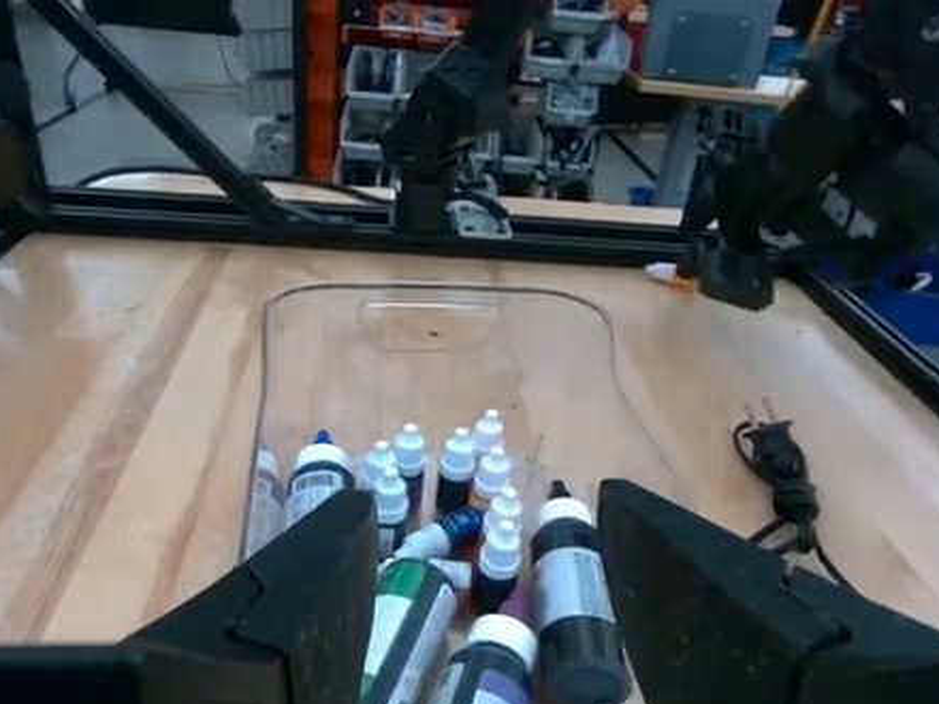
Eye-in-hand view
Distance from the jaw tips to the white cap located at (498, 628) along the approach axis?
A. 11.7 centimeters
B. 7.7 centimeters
A
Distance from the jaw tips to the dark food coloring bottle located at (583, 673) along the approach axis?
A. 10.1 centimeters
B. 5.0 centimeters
A
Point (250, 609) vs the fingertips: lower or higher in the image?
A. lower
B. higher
A
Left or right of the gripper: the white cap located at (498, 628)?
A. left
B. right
B
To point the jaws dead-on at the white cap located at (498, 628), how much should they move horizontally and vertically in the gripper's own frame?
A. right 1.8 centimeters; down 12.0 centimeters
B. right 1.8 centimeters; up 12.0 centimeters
A
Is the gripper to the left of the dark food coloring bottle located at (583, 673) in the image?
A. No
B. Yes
B
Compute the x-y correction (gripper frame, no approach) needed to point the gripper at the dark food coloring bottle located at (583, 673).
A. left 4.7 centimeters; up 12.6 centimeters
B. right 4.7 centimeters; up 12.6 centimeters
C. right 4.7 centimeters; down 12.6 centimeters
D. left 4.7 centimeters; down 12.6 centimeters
C
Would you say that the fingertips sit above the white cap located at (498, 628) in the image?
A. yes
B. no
A
